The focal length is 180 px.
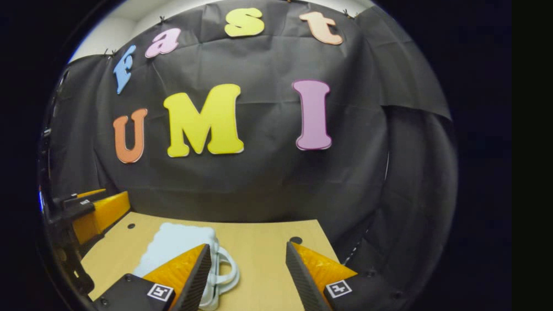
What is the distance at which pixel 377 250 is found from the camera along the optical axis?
0.84 metres

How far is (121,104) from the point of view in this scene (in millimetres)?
686

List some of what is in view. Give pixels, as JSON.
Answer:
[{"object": "suitcase", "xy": [172, 242]}]

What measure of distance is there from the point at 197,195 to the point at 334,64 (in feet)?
3.14

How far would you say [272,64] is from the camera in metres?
0.72

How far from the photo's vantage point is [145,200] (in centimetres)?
76.5

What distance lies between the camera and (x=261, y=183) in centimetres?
77.3

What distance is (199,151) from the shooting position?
744 millimetres

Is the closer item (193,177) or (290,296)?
(290,296)

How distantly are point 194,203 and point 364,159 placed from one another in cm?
86.6

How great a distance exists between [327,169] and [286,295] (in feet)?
1.99

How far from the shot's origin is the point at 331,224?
2.808 ft

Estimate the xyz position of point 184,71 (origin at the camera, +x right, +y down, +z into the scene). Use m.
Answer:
(-0.402, -0.483, 0.707)

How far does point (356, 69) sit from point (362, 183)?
651 mm

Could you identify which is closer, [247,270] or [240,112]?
[247,270]

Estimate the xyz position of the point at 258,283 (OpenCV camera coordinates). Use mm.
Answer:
(-37, 446, 428)

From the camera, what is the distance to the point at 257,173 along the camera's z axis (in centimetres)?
75.7
